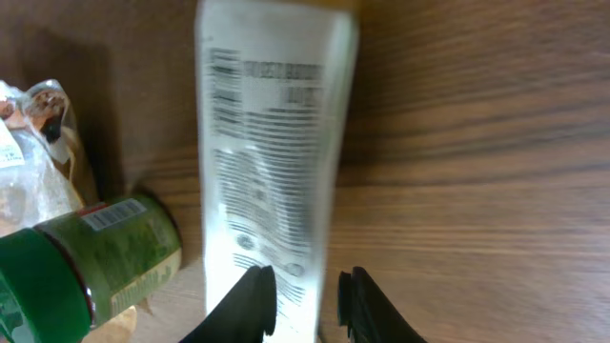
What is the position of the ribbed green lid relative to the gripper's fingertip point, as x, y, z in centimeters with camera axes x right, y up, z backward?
(-11.5, -3.1, -4.3)

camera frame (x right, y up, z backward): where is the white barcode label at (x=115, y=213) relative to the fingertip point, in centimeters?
(-11.0, 0.9, -8.7)

